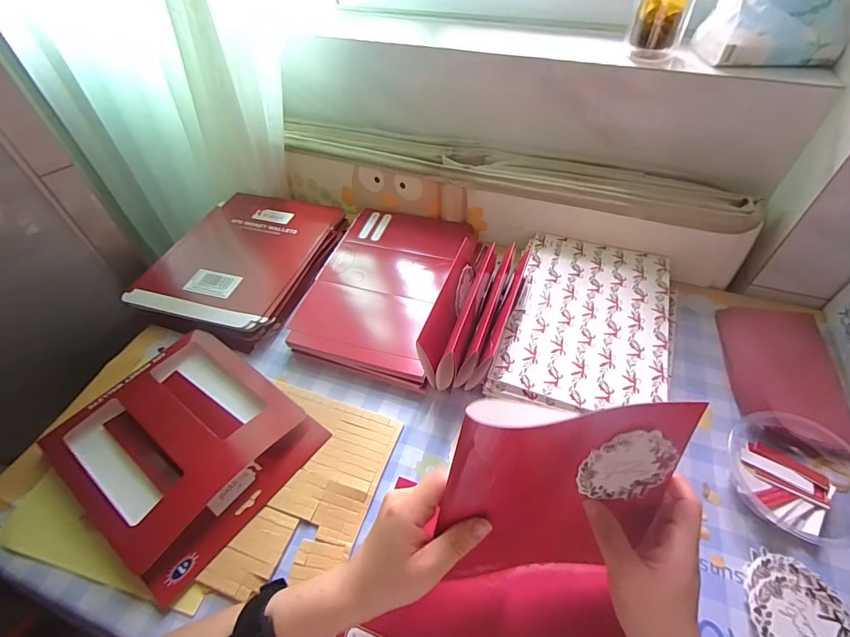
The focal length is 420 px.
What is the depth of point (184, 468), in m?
0.41
